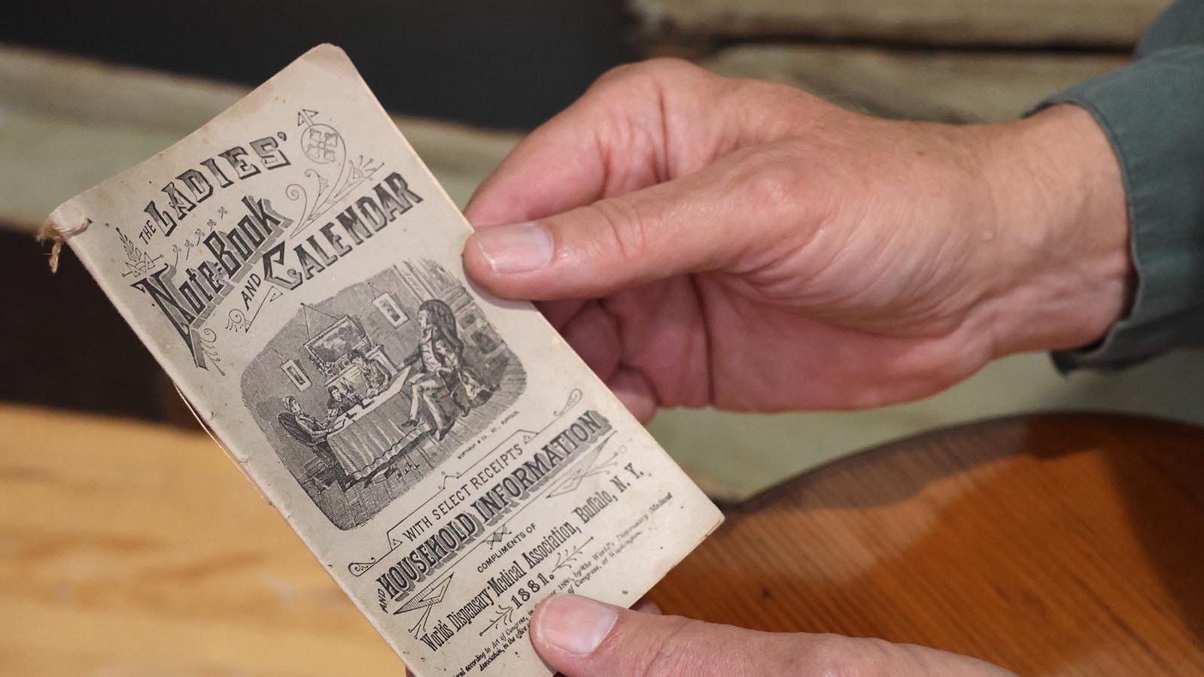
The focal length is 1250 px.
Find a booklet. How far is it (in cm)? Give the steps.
Location: (382, 372)
Endpoints: (174, 146), (618, 604)
Size in the image = sqrt((618 - 174)**2 + (604 - 146)**2) = 638 px
Actual size ~ 14.0 cm
Distance from the camera = focal length * actual size / size in the image = 1250 * 14.0 / 638 = 27.4 cm
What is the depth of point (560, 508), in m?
0.28
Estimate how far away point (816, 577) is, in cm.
29.9
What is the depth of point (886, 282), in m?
0.32
